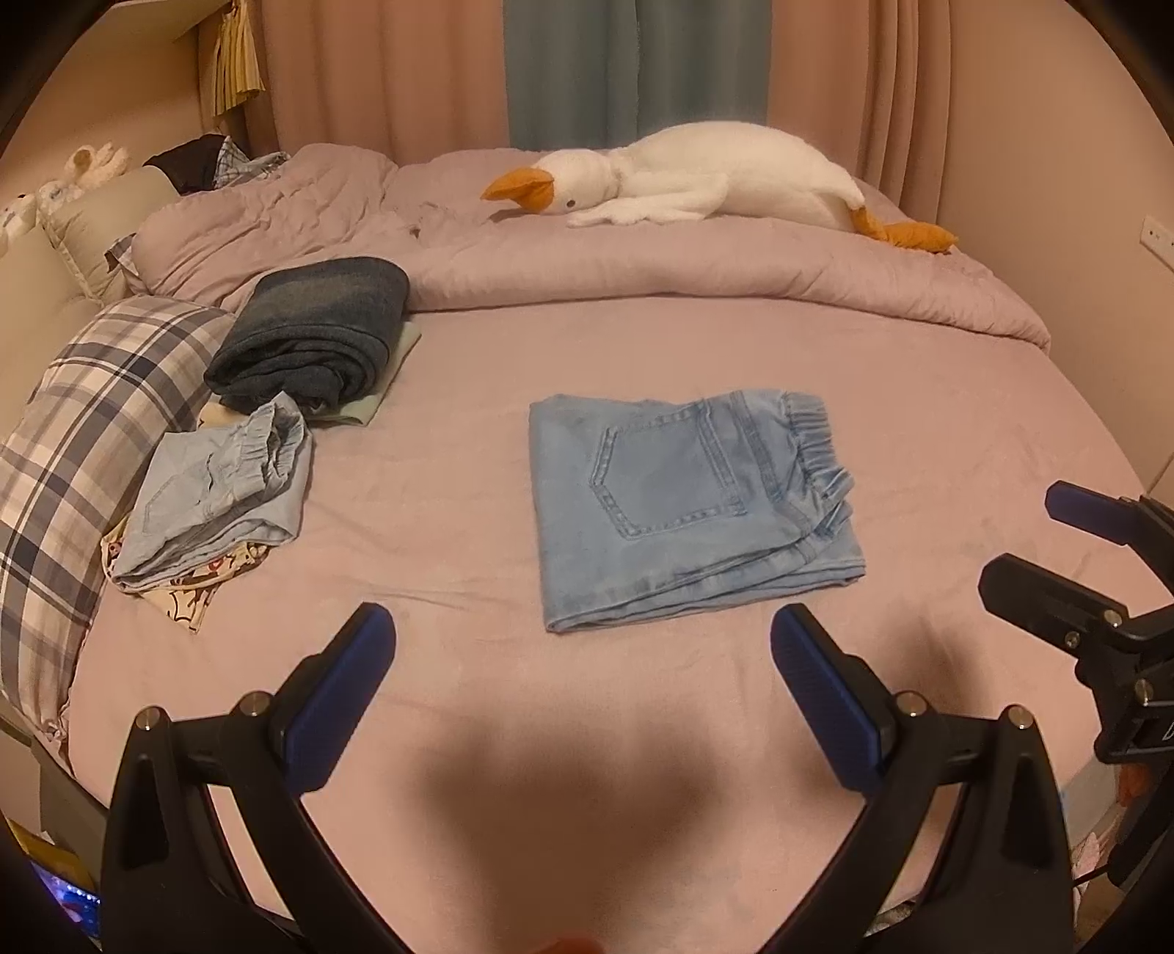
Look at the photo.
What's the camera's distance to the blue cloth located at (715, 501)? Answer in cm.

around 29.5 cm

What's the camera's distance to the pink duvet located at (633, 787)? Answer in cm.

around 19.4 cm

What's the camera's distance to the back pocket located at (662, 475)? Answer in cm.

around 31.4 cm

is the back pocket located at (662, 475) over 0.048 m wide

yes

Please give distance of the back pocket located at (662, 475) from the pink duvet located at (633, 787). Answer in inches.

around 8.1 in

